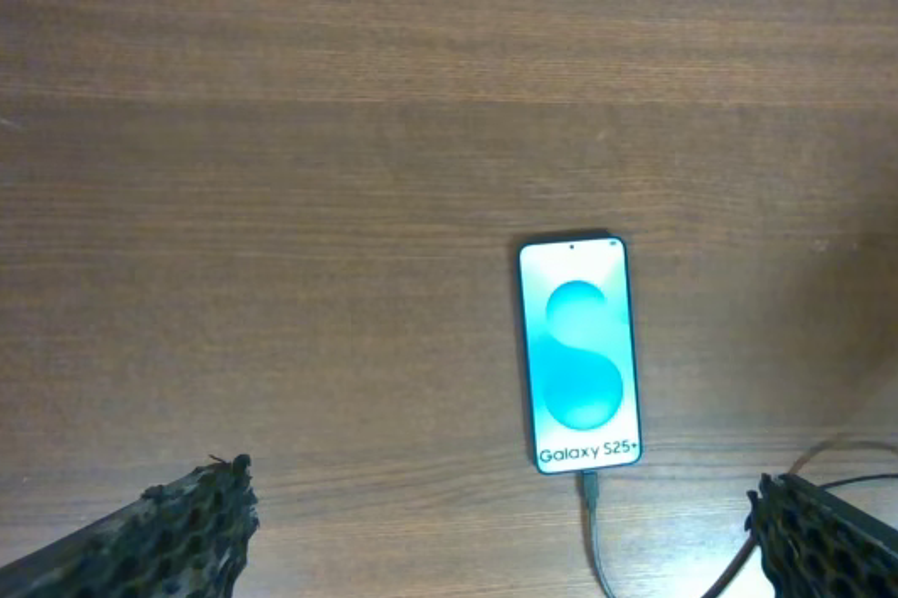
Wider than 18 cm? I mean the phone located at (574, 269). Return a boolean.
=> False
What is the depth value of the phone located at (574, 269)? Report lengths in centimeters.
=> 37.3 cm
What is the maximum extent of the phone located at (574, 269)? Report lengths in centimeters.
=> 15.8 cm
